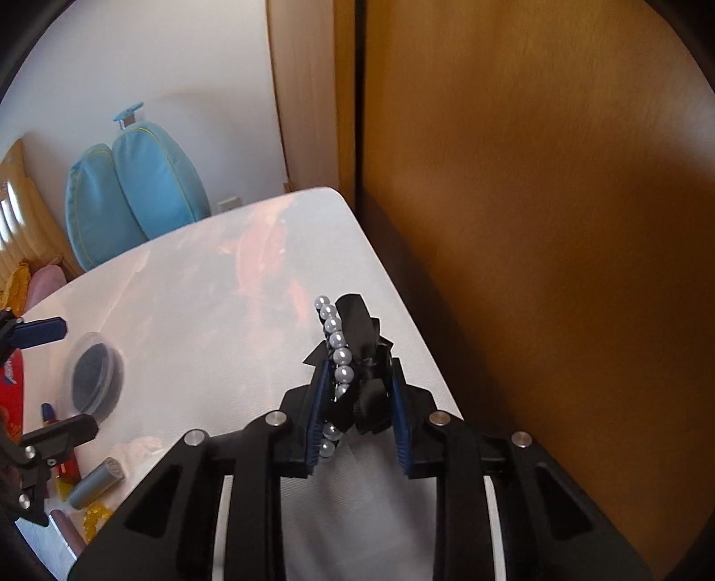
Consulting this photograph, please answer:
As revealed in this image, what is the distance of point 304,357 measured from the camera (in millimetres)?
176

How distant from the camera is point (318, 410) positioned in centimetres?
9.0

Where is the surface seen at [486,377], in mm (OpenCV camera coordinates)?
(87, 55, 169)

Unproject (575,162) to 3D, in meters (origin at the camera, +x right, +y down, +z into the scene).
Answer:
(0.079, -0.050, 0.068)

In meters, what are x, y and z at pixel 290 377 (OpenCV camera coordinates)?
(-0.046, 0.051, 0.168)

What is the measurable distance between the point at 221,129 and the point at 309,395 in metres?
0.999

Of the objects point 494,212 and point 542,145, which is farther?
point 494,212

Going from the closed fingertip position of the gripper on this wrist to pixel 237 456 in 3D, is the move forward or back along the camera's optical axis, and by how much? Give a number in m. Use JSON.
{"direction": "back", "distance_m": 0.069}

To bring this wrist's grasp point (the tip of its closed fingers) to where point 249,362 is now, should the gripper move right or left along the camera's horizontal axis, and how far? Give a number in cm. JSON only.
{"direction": "left", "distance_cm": 7.7}

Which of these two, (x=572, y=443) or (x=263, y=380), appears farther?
(x=263, y=380)

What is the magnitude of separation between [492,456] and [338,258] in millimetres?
190

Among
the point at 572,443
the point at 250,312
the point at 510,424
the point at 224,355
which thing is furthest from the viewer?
the point at 250,312

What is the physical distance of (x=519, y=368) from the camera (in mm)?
135

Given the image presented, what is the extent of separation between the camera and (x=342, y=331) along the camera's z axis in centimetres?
12.3

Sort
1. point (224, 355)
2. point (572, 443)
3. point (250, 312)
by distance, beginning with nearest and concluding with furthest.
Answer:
point (572, 443), point (224, 355), point (250, 312)

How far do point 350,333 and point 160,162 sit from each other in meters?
0.665

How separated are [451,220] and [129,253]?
34.7cm

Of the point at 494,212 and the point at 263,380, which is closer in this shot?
the point at 494,212

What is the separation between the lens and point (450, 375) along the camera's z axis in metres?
0.223

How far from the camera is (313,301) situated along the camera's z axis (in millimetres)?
203

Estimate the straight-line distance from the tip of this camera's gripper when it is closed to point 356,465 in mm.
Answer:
60

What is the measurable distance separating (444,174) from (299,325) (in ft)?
0.461

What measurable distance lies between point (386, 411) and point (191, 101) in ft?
3.336

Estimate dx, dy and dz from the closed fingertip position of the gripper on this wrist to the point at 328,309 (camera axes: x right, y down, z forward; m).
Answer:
(-0.017, -0.031, 0.005)

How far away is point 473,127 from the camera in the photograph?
0.112 metres

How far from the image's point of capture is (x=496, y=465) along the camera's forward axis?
0.209 feet

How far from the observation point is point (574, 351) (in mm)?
94
